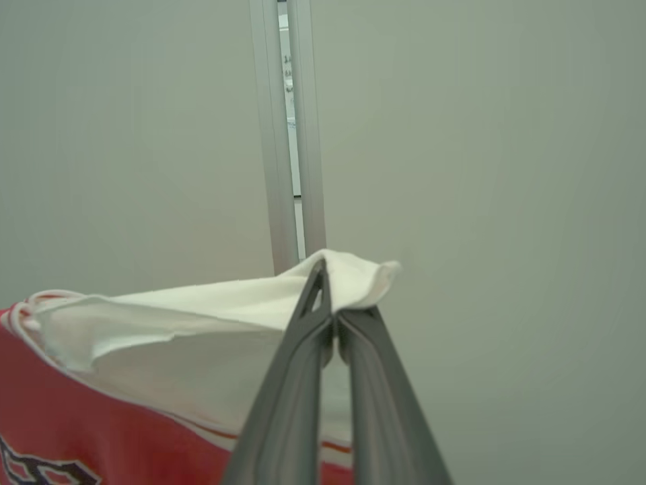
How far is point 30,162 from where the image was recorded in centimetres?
38.8

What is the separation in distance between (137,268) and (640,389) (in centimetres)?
62.7

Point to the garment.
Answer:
(176, 331)

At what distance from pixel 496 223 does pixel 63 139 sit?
511 mm

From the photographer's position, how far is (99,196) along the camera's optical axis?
15.32 inches

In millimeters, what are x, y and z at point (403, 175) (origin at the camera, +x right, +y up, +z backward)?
(90, 75, -371)

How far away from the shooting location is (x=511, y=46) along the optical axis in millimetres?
340

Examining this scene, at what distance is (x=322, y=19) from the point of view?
1.155 ft

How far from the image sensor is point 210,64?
0.36 m

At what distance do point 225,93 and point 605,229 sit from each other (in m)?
0.45

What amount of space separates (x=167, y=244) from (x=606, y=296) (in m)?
0.52

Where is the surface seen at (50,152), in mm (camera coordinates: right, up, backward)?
(-326, 107, -385)

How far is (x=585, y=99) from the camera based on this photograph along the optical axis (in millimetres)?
341

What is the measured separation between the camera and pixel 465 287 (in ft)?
1.25

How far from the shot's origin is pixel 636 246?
0.36m
